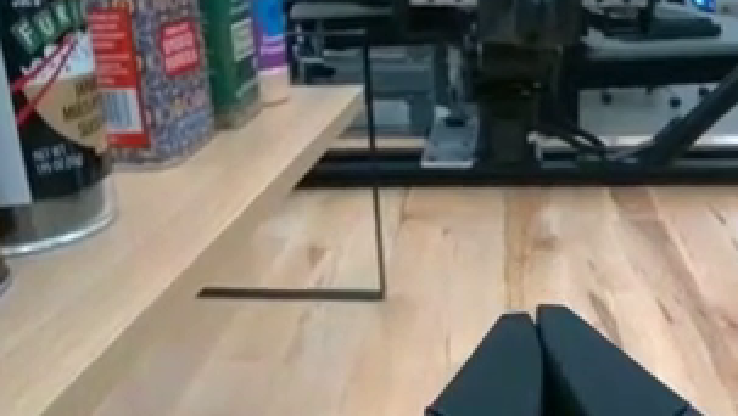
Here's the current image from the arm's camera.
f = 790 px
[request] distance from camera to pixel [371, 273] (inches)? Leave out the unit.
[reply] 24
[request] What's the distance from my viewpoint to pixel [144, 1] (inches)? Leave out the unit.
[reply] 13
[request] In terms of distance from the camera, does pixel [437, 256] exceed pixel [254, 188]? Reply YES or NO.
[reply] YES.
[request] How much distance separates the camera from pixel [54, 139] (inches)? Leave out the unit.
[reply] 10
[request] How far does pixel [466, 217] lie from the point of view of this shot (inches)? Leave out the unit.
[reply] 28
